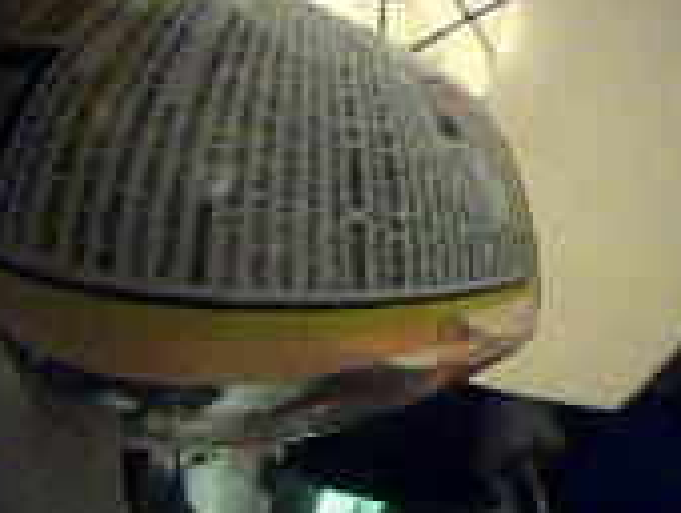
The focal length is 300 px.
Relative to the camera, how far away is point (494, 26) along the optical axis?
0.501 ft

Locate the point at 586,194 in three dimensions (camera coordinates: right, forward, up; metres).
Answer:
(0.210, 0.198, 0.054)

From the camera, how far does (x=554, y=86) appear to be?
0.172 metres

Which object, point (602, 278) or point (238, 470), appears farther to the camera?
point (238, 470)

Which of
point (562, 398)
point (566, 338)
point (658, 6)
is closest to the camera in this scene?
point (658, 6)

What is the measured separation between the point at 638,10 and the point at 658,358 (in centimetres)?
44.0

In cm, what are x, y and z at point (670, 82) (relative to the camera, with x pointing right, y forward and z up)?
(28.1, 12.9, 16.1)

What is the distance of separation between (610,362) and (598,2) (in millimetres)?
408

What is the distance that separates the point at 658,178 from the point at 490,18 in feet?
0.729

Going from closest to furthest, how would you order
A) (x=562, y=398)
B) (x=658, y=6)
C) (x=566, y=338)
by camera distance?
(x=658, y=6), (x=566, y=338), (x=562, y=398)

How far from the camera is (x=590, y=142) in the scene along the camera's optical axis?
0.589 ft

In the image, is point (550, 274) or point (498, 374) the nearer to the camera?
point (550, 274)

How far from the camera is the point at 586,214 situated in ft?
0.672

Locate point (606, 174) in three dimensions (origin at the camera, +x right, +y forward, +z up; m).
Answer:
(0.226, 0.185, 0.072)

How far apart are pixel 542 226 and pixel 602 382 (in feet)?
0.875

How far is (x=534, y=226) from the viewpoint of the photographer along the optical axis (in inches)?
8.76

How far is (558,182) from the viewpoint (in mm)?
202

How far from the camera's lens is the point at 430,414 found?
4.133ft

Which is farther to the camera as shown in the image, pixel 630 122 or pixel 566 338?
pixel 566 338

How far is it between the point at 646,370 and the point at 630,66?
0.403m

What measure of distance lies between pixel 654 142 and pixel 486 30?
7.59 inches

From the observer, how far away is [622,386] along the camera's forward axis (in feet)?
0.907

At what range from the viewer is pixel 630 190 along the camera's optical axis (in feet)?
0.600
